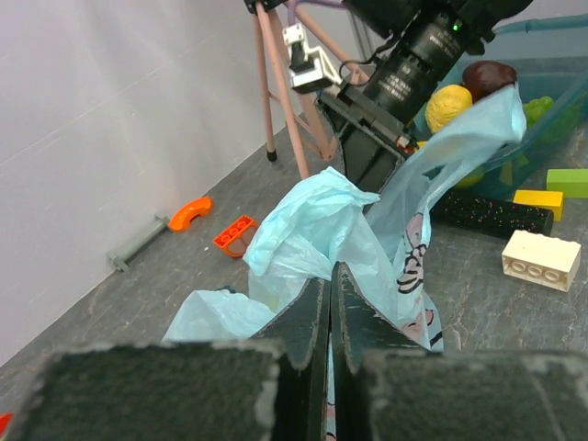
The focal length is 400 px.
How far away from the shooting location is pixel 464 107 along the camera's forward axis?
0.57 metres

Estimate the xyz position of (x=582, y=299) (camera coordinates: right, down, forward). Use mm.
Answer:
(275, 75, 349)

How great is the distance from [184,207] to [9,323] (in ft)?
1.03

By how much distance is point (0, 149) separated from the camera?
0.60m

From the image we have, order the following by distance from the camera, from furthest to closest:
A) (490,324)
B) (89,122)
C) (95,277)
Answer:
1. (95,277)
2. (89,122)
3. (490,324)

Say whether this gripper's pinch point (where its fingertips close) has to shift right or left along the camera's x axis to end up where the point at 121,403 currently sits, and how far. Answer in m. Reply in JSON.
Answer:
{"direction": "left", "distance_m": 0.028}

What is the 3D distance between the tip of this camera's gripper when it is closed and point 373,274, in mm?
19

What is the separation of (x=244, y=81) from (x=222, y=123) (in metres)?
0.10

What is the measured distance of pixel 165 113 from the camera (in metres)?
0.74

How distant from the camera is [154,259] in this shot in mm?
706

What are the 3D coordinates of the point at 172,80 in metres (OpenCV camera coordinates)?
(-0.214, -0.249, 0.734)

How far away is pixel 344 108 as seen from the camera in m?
0.35

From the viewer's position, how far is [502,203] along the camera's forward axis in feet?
1.43

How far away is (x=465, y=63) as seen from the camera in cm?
64.0

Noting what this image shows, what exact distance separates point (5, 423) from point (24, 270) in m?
0.21

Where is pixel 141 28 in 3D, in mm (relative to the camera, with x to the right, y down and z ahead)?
(-248, -318, 685)

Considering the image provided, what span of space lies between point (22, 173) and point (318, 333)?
0.68m

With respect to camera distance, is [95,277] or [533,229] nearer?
[533,229]

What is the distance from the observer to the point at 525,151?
16.08 inches

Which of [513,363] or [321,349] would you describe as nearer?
[513,363]

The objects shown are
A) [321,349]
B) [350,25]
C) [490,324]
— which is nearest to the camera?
[321,349]

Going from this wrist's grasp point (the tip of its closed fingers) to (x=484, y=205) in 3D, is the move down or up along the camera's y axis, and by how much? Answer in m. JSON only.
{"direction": "up", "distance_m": 0.037}

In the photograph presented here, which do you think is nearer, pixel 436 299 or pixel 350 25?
pixel 436 299

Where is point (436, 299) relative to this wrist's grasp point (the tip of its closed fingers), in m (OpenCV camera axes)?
(0.141, 0.067, 0.270)

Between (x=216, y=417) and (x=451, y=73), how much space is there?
708 mm

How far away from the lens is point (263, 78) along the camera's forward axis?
64.9cm

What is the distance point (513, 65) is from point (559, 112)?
28.2 centimetres
